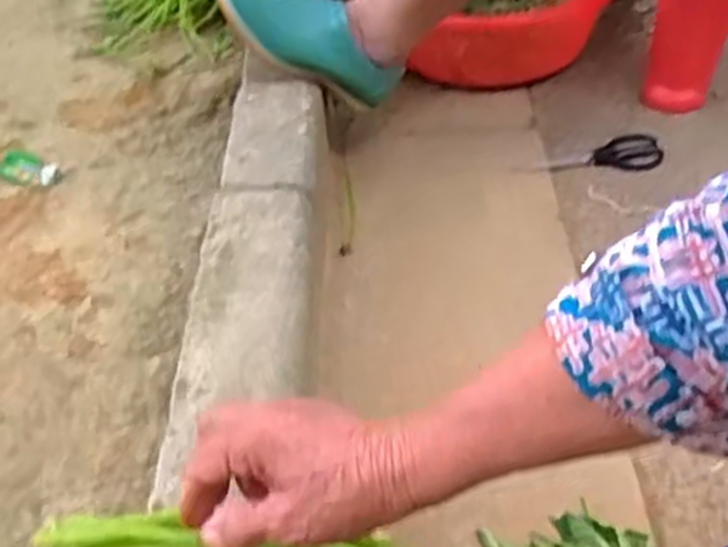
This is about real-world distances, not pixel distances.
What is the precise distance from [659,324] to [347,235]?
656 millimetres

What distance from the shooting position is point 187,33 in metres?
1.246

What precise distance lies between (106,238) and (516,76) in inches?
23.74

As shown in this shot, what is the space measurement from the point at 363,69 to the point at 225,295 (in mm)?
393

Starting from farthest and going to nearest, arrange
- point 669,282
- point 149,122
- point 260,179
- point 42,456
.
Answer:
point 149,122 > point 260,179 > point 42,456 > point 669,282

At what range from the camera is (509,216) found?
3.284 ft

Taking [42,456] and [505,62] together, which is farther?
[505,62]

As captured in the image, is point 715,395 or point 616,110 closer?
point 715,395

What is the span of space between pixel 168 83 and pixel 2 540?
2.280 ft

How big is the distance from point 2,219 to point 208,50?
0.399 m

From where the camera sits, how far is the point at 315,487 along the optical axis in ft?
1.347

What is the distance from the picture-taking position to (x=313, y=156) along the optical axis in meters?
0.879

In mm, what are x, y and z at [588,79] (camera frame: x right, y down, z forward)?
(299, -259, 1221)

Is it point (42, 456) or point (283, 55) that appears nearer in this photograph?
point (42, 456)

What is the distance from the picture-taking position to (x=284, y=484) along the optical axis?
16.61 inches

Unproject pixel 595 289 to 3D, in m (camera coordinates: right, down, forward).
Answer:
(0.094, 0.007, 0.368)

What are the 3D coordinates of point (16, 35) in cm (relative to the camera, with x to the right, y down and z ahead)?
(-50.3, -34.5, 130.4)

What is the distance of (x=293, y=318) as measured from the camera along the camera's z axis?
0.680m

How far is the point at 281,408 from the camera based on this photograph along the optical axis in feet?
1.421

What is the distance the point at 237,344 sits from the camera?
2.166ft

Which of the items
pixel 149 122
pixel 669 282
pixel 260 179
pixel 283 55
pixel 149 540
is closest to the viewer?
pixel 669 282

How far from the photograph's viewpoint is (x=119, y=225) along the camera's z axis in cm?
91.5

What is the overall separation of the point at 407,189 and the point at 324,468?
66.1 centimetres
